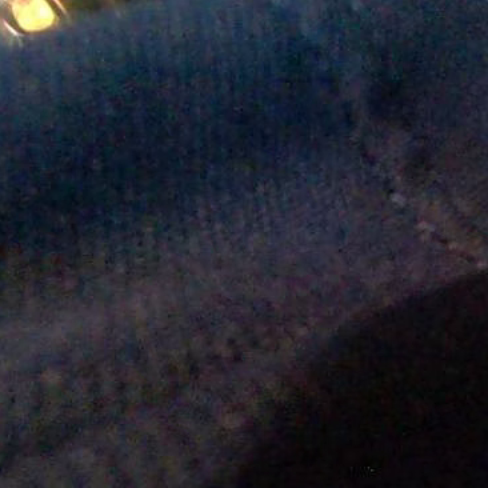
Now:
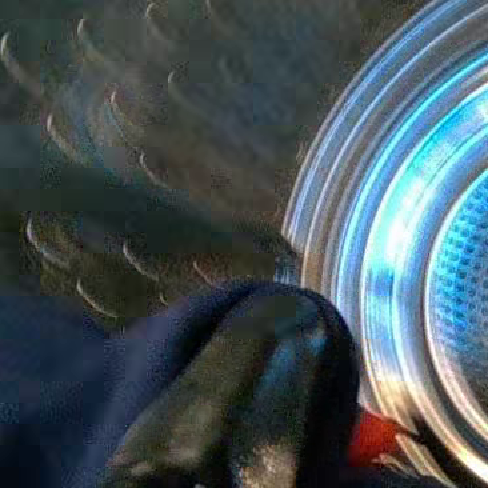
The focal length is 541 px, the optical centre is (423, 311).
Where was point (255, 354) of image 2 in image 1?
on the gripper
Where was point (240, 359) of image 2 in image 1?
on the gripper
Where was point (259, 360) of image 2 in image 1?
on the gripper
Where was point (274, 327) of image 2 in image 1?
on the gripper
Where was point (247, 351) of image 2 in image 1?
on the gripper
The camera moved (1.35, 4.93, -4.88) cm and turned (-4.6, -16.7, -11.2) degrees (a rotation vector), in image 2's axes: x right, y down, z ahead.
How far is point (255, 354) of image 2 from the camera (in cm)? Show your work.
Match in image 1: it moves with the camera, so can't triangulate
Depth ≈ 6.8 cm
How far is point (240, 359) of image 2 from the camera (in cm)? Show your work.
Match in image 1: it moves with the camera, so can't triangulate
Depth ≈ 6.7 cm
